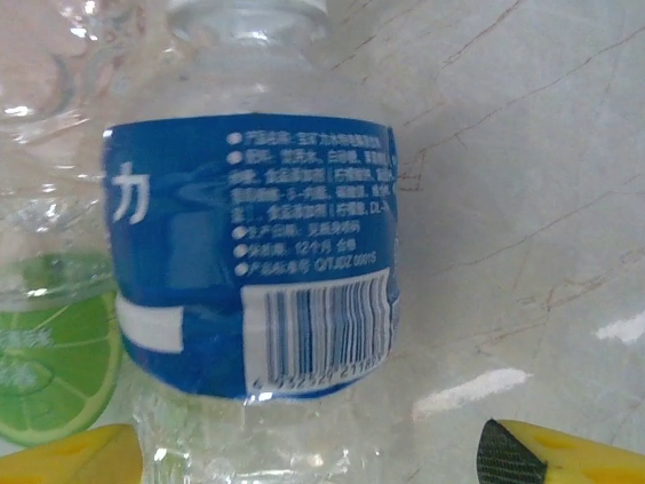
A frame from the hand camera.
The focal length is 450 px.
Someone facing the camera is told to glance toward the lime-label bottle seen at 22,355. With 12 o'clock straight ahead, should they glance nearer 9 o'clock or 3 o'clock?
3 o'clock
Shifting the lime-label bottle seen at 22,355 which way, left or right in the camera view, would widen the horizontal gap between it and the blue-label bottle seen at 251,263?
Left
Cropping slivers off the image's upper edge, which object is lost sooner, the lime-label bottle seen at 22,355 or the blue-label bottle seen at 251,263?
The blue-label bottle
